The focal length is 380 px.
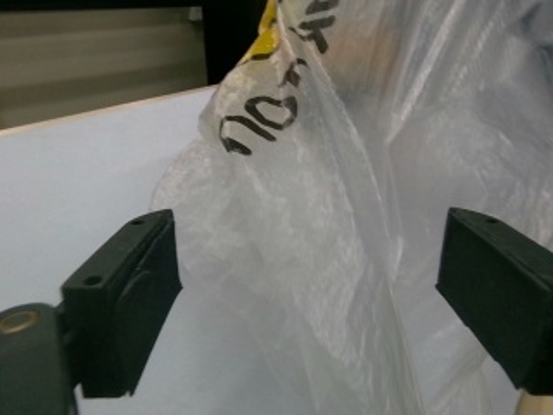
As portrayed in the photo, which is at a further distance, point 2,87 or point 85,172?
point 2,87

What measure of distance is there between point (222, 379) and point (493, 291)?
0.155 m

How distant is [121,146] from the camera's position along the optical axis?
0.406 meters

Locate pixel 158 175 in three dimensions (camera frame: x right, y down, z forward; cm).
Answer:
(-11.4, -3.1, 36.0)

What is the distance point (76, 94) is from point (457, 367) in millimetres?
1686

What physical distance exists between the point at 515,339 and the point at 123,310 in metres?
0.075

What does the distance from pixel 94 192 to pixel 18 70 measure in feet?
4.418

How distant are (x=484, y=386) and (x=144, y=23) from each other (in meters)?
1.814

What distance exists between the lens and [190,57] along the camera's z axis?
189.4 centimetres

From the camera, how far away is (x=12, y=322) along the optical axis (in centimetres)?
6.2

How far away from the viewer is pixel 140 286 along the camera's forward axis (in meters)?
0.076

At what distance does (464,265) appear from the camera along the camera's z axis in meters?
0.090

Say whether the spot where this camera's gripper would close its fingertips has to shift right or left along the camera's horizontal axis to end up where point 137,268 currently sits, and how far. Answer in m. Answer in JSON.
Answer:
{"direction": "left", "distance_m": 0.037}

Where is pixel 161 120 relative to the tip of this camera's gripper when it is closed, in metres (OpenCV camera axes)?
(-0.153, -0.117, 0.356)

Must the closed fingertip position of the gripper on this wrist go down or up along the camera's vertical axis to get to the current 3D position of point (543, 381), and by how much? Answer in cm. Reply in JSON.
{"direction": "down", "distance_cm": 2.4}

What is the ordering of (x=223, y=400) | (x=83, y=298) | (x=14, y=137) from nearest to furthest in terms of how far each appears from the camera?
(x=83, y=298) < (x=223, y=400) < (x=14, y=137)

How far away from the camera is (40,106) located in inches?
56.20

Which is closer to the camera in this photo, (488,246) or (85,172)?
(488,246)

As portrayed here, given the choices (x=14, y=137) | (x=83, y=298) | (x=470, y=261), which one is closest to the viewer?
(x=83, y=298)

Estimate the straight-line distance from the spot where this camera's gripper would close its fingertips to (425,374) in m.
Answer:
0.144

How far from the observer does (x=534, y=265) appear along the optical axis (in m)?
0.072

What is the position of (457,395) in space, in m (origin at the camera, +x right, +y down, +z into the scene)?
(0.095, 0.099, 0.197)

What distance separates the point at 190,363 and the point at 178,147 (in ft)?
0.873

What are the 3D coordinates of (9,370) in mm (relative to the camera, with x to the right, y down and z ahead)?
(-37, 23, 51)

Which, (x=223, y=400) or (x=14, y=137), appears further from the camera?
(x=14, y=137)

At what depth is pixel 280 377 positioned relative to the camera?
0.198 metres

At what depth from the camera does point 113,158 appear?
1.250ft
